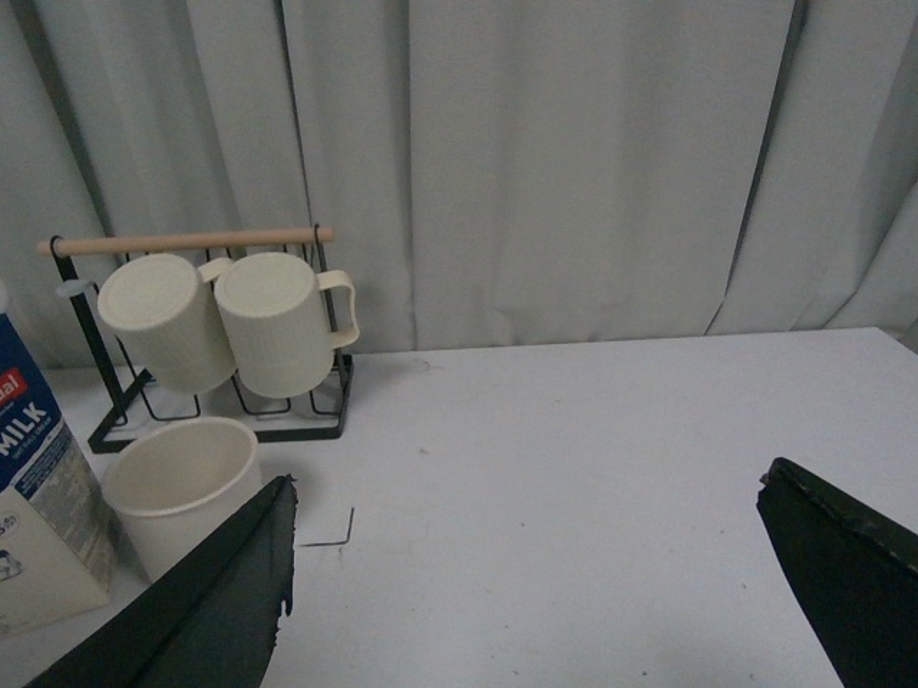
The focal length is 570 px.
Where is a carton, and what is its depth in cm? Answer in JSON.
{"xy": [55, 516], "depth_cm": 34.2}
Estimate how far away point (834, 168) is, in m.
0.53
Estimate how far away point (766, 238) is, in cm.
58.2
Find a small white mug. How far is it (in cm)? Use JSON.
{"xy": [158, 304], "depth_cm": 42.3}
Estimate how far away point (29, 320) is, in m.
0.60
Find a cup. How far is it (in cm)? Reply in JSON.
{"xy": [187, 476], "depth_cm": 41.8}
